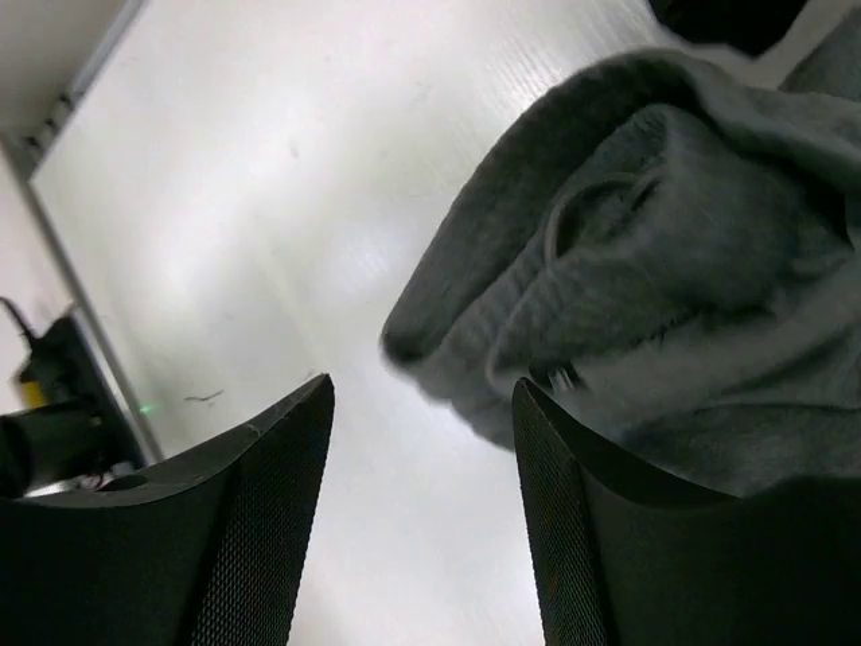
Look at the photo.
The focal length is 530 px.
Tell me the distance between the camera and the shorts at x=646, y=269.
(a) 4.1 in (b) 13.9 in (c) 7.6 in (d) 2.2 in
(c) 7.6 in
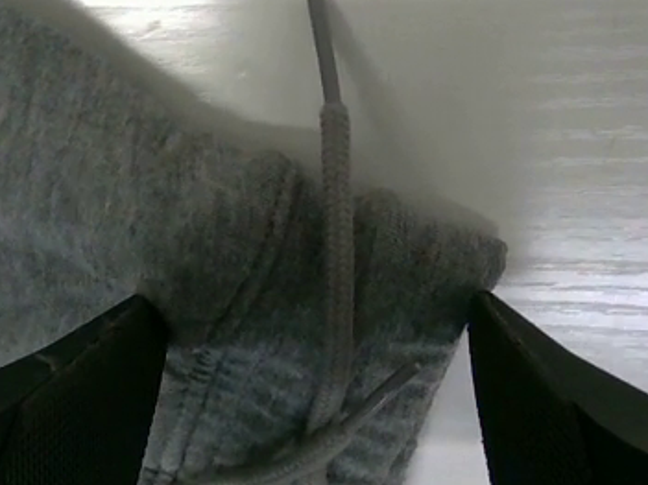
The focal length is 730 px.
Tell me the distance between the camera and the drawstring at x=333, y=201.
(a) 5.6 in (b) 1.2 in (c) 2.0 in (d) 3.3 in
(a) 5.6 in
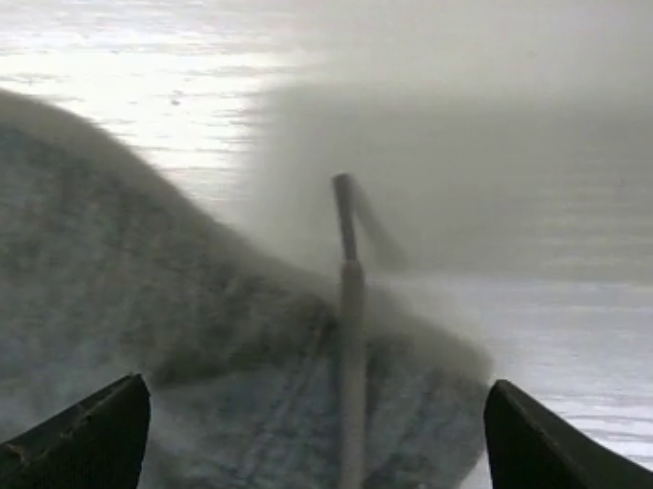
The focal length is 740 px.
Tell me the distance between the camera and the waistband at x=291, y=478.
(a) 16.2 in (b) 7.8 in (c) 11.2 in
(b) 7.8 in
